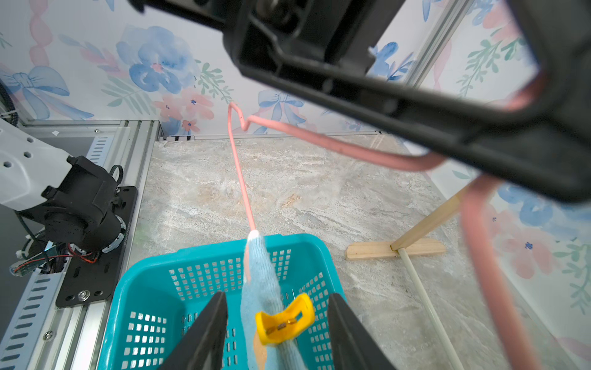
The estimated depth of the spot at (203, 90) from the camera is 524 millimeters.
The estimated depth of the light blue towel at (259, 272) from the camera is 139 millimeters.
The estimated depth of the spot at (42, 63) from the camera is 415 millimeters.
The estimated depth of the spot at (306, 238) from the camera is 303 millimeters.
